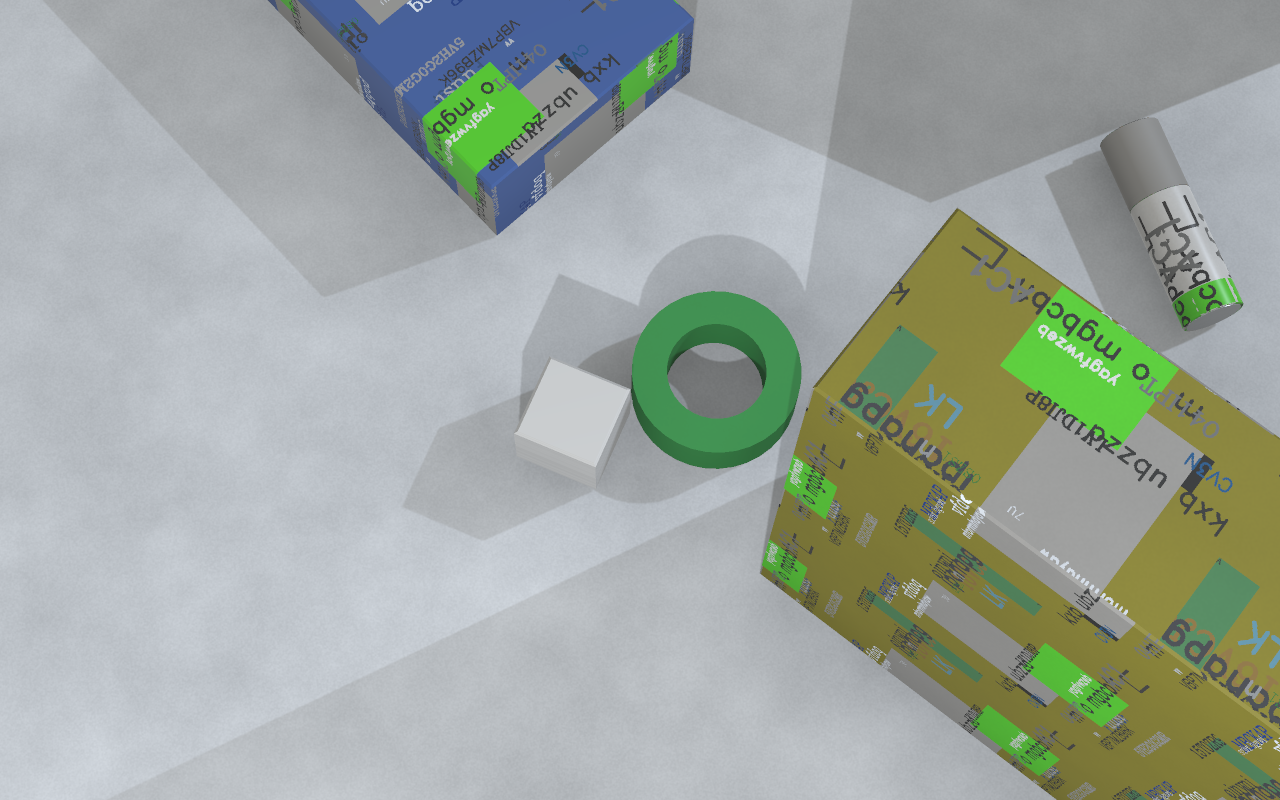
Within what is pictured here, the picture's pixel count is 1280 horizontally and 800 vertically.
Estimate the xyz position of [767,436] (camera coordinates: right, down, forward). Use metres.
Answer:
(0.041, 0.012, 0.729)

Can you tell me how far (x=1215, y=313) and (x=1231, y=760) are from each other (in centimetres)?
22.2

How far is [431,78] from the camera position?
740 millimetres

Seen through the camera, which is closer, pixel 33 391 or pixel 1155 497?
pixel 1155 497

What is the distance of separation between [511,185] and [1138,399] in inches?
10.25

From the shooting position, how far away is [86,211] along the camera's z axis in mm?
769

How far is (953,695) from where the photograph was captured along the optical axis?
0.695 m

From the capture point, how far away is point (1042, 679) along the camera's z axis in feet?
2.024

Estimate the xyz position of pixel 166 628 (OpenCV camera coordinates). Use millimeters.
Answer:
(-150, 72, 727)

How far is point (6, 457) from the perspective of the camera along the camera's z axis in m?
0.743

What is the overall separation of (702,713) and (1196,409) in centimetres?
22.9

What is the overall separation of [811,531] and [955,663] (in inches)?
2.31

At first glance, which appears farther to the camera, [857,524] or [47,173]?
[47,173]

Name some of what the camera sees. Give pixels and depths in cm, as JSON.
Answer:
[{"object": "cube", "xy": [572, 422], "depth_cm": 72.0}]

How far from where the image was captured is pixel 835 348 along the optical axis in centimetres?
75.8

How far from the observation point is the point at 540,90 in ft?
2.424

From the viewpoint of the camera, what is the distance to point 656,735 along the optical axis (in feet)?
2.359

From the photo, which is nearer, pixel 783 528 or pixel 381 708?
pixel 783 528
